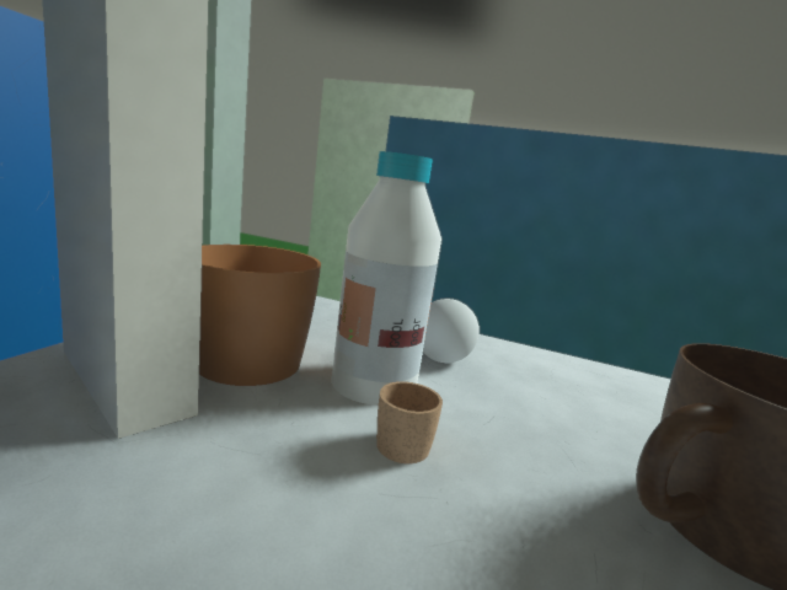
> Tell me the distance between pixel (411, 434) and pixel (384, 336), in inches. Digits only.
2.4
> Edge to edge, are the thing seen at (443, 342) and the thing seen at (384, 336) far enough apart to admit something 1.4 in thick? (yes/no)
No
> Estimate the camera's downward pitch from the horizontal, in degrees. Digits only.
15
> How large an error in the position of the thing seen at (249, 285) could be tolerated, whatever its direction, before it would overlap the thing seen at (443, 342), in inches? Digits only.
3.1
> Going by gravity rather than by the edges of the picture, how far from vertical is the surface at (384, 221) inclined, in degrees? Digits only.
27
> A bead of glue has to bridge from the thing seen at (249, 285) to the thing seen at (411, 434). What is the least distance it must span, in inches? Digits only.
2.8
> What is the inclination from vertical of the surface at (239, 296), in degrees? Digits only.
4
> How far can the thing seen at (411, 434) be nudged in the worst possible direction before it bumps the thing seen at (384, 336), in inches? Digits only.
1.0
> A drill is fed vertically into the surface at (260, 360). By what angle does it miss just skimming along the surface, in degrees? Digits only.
9
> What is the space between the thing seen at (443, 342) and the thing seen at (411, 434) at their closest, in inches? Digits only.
3.2
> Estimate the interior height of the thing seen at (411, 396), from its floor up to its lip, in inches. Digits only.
1.0
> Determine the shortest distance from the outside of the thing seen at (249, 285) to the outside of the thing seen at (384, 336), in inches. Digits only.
0.6
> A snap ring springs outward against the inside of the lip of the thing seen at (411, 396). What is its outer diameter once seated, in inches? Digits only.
1.1
